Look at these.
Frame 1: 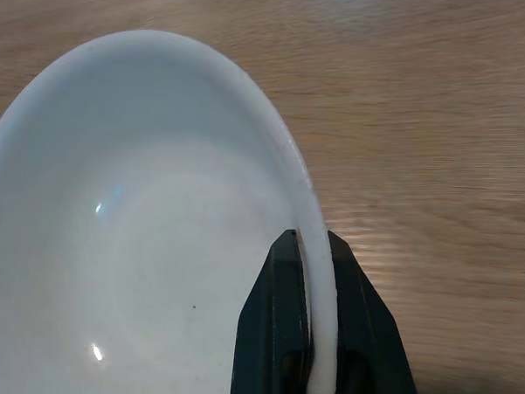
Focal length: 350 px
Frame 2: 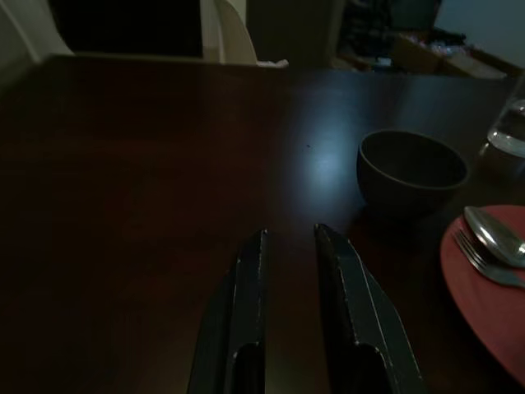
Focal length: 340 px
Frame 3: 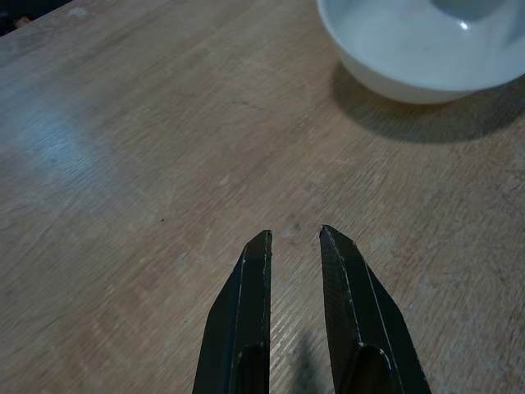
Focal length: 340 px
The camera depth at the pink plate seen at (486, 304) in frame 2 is 24.8cm.
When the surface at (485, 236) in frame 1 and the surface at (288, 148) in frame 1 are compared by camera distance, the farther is the surface at (485, 236) in frame 1.
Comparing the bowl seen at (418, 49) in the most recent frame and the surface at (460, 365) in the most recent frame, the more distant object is the bowl seen at (418, 49) in the most recent frame.
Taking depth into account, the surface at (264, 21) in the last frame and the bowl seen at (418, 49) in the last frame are 14.5cm apart.
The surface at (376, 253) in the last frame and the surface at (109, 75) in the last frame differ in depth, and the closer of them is the surface at (376, 253) in the last frame.
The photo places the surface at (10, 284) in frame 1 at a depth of 12.6cm.
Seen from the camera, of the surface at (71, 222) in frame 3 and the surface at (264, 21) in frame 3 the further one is the surface at (264, 21) in frame 3.
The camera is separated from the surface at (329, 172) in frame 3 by 20.6cm.
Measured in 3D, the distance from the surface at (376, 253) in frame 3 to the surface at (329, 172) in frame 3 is 5.8cm.
